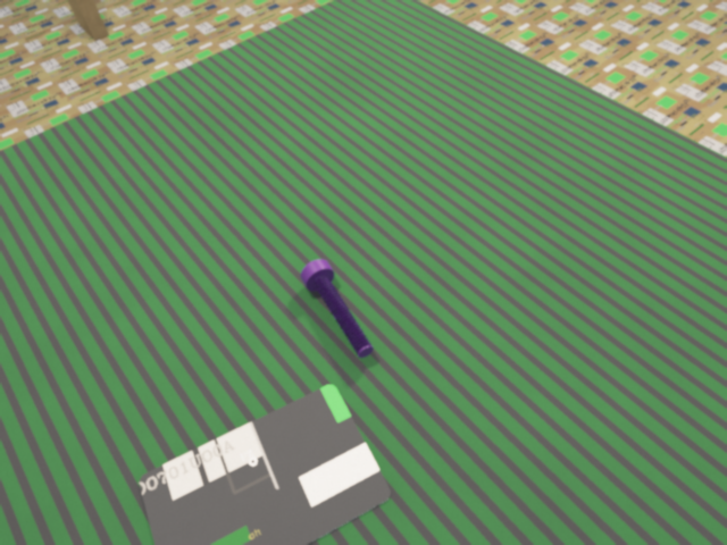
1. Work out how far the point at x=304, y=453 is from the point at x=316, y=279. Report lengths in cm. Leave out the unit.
8.0
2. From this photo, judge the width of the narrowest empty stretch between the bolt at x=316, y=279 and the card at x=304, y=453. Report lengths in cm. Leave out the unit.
1.6
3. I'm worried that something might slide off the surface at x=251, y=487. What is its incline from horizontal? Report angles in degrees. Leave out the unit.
0
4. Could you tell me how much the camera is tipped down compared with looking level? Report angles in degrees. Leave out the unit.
52
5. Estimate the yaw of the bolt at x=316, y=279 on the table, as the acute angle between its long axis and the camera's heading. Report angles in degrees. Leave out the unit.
24
